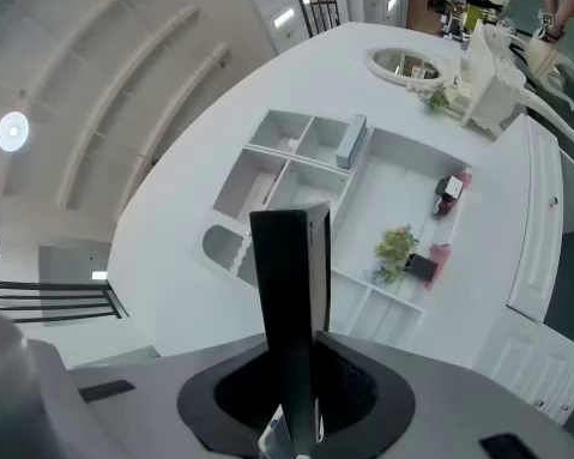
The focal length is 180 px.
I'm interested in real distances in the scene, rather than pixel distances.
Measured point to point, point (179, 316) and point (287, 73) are 233.5cm apart.
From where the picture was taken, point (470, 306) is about 33.5cm away.
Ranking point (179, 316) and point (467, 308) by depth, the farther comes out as point (179, 316).
